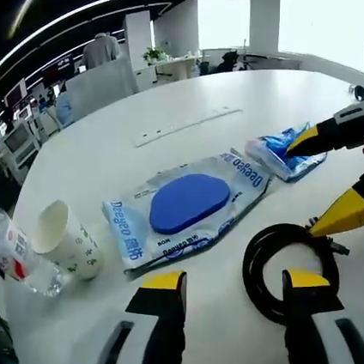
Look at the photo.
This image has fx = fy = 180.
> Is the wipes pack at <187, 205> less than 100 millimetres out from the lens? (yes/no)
no
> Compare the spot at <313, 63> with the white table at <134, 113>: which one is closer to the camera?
the white table at <134, 113>
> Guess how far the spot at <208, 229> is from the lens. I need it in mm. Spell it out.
one hundred ninety-eight millimetres
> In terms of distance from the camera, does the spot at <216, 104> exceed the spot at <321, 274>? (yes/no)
yes
